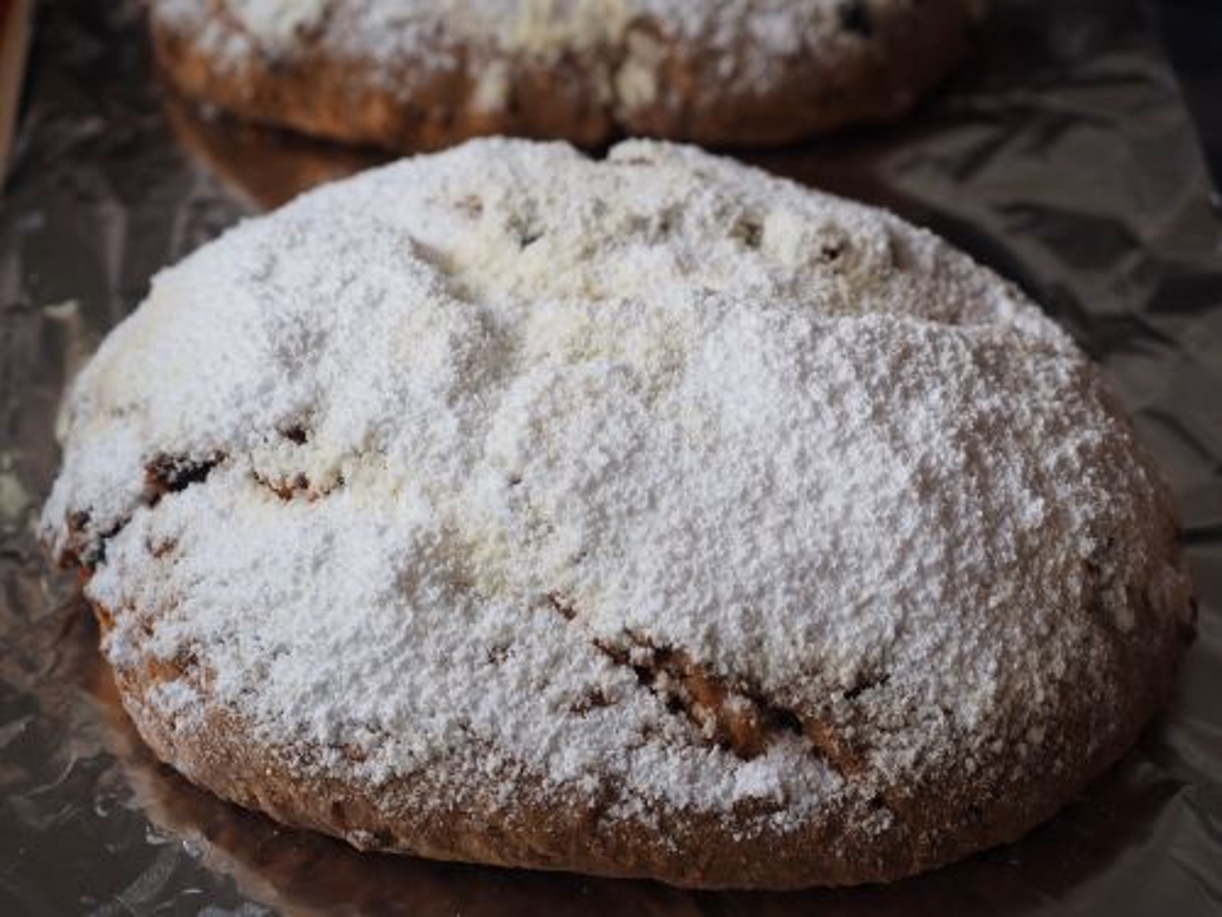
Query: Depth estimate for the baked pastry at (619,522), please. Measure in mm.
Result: 508 millimetres.
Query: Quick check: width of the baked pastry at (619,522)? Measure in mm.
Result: 147 millimetres.
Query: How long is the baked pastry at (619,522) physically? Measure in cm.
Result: 23.0 centimetres.
